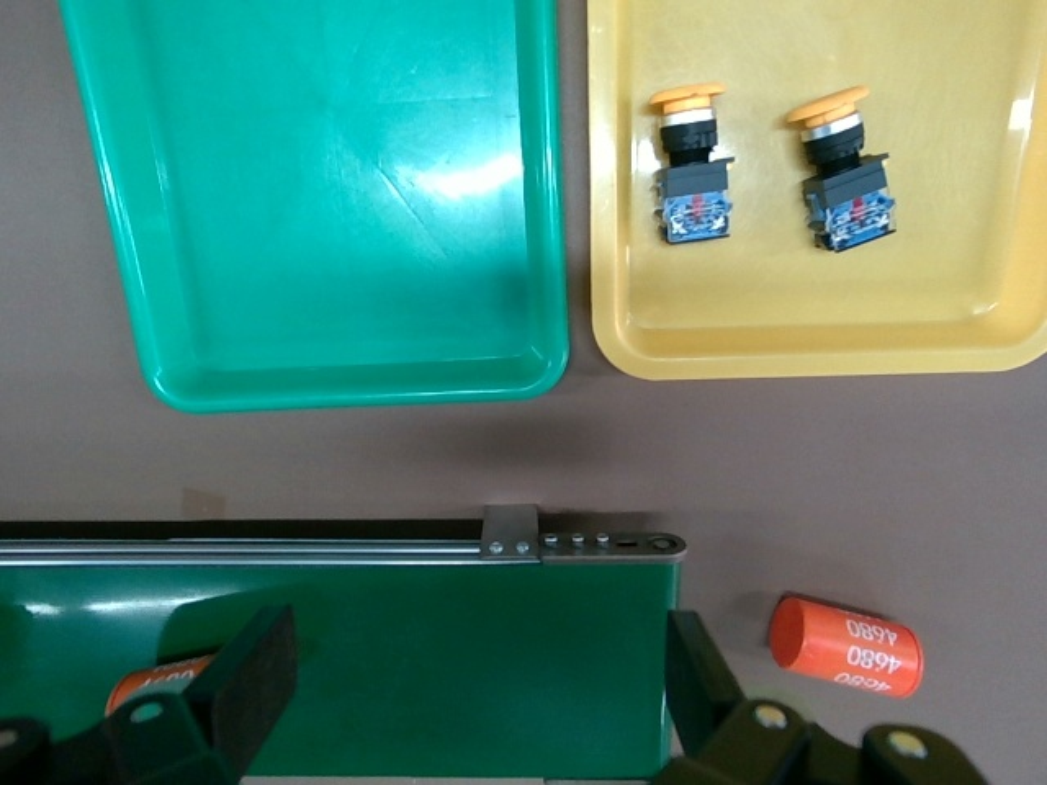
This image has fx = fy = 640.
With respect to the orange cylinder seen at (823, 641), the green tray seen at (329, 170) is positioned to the left in the frame.
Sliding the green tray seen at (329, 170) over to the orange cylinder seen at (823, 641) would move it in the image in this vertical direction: down.
